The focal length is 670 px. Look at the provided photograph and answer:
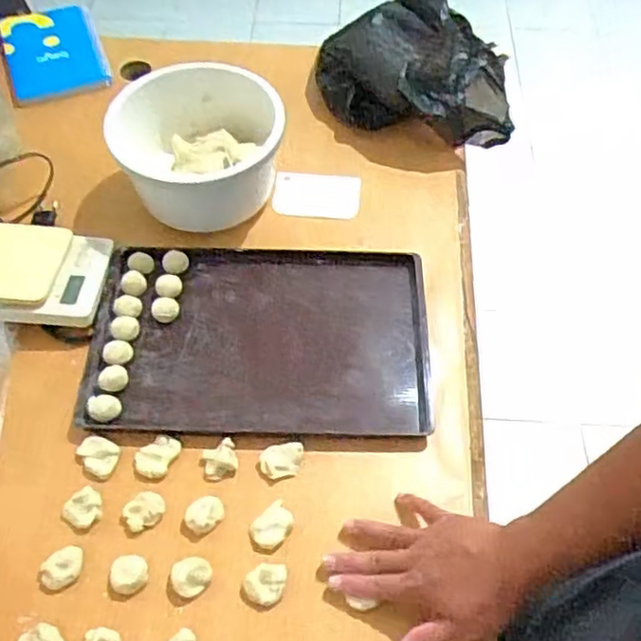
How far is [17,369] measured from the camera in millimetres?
723

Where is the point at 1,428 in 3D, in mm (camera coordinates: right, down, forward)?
(-326, 110, 683)

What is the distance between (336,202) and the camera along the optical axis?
90.5 centimetres

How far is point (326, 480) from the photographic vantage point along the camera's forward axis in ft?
2.226

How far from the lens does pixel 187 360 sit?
763 mm

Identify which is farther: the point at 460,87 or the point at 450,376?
the point at 460,87

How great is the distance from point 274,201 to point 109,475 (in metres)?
0.409

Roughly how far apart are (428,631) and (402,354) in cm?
30.1

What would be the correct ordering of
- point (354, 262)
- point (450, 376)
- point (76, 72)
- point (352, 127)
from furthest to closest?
point (76, 72)
point (352, 127)
point (354, 262)
point (450, 376)

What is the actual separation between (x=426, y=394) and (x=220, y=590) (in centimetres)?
29.0

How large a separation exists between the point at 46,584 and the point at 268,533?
8.24 inches

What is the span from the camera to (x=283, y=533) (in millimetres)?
639

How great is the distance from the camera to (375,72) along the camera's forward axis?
90.4 cm

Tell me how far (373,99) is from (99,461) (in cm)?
58.7

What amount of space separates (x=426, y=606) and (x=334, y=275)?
1.323ft

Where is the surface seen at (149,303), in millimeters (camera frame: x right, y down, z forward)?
(-202, -20, 788)

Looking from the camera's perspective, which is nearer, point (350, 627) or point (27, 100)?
point (350, 627)

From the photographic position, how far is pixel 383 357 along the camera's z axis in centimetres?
76.0

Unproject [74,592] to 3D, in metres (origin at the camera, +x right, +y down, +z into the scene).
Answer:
(-0.227, 0.250, 0.615)

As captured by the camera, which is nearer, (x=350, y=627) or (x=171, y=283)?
(x=350, y=627)

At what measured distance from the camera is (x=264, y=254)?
32.87 inches

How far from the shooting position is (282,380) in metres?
0.749

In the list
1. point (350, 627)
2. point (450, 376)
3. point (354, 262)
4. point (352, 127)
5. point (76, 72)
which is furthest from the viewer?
point (76, 72)
